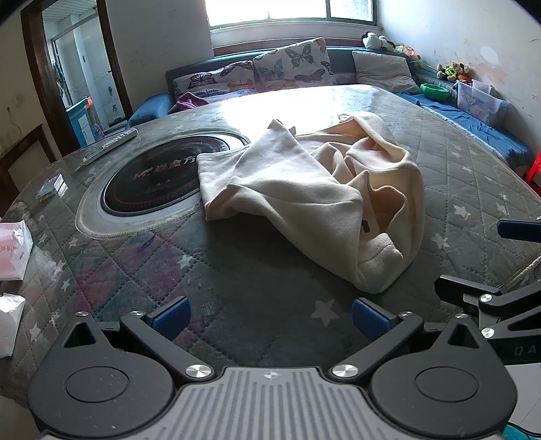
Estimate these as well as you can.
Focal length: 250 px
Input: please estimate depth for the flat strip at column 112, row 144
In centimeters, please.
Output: I'd say 48.3 cm.
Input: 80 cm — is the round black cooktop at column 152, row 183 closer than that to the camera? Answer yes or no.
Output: Yes
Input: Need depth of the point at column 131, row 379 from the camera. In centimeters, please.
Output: Looks like 5.1 cm.
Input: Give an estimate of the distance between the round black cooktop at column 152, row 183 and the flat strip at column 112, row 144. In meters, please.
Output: Looks like 0.285 m.
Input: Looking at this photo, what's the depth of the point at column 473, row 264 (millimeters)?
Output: The depth is 173 mm.
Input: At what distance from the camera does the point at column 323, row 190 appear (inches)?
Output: 7.7 in from the camera.
